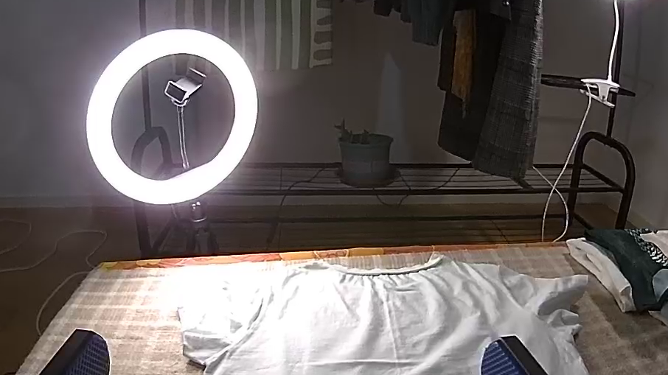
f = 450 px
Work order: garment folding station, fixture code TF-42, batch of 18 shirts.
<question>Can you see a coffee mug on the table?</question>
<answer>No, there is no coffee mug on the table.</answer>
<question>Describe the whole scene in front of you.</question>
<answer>A white top is spread out on a table covered with a checked cloth, with some folded clothes at the right edge. Behind the table, a lit ring light stands on the left, and a dark metal rack holds hanging garments and a plant in a grey pot. Two dark blue gripper tips show at the bottom of the view.</answer>
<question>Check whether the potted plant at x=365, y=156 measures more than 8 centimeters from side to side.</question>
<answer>yes</answer>
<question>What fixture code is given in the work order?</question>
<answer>The fixture code is TF-42.</answer>
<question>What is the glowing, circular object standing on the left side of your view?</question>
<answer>It is a ring light with a phone holder in its middle.</answer>
